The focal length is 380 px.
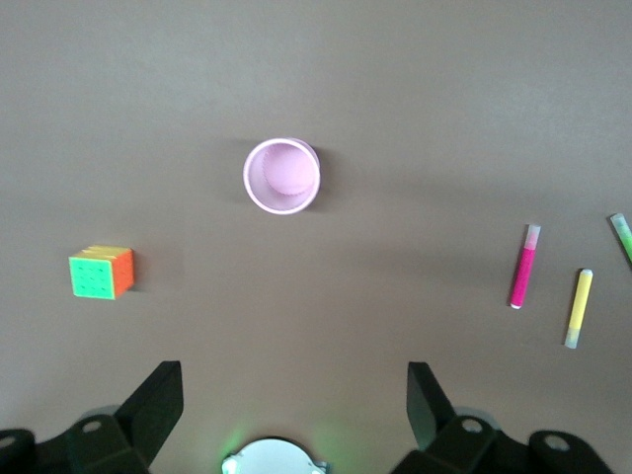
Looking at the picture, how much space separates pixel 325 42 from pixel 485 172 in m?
0.280

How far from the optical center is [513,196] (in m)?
0.545

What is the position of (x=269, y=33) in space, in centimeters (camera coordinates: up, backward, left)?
(27.0, -49.3, 6.4)

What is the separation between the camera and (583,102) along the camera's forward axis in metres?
0.504

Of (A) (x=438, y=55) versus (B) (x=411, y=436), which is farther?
(B) (x=411, y=436)

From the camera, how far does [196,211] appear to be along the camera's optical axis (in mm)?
567

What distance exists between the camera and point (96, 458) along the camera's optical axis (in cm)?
9.4

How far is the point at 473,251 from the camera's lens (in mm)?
570

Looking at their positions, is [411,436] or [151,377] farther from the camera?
[411,436]

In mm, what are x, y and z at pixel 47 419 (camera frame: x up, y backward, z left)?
(-324, -691, 493)

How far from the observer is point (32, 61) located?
1.681 ft

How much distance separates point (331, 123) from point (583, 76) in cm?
33.3

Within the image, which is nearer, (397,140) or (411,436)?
(397,140)

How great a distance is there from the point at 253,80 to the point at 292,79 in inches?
2.09

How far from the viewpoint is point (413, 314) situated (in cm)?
60.3

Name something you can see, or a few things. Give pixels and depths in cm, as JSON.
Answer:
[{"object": "pink marker", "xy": [525, 268], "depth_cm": 56.8}, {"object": "pale pink cup", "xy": [280, 175], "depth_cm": 54.1}, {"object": "colourful cube", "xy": [100, 272], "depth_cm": 53.6}]

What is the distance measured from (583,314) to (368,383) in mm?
353

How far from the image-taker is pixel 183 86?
0.516 metres
